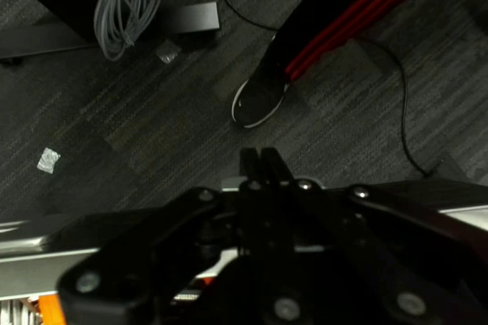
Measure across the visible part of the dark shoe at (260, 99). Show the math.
True size: about 12.6 cm
Endpoints: (242, 85), (275, 111)
Size in the image = sqrt((275 - 242)^2 + (111 - 85)^2) = 42 px
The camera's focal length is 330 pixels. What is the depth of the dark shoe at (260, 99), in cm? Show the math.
Distance from the camera = focal length * true size / size in the image = 330 * 12.6 / 42 = 99.0 cm
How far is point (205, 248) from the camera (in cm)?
12.3
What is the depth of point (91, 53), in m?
1.002
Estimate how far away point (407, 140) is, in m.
1.022
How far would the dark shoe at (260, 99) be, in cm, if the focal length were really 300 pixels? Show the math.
Distance from the camera = focal length * true size / size in the image = 300 * 12.6 / 42 = 90.0 cm
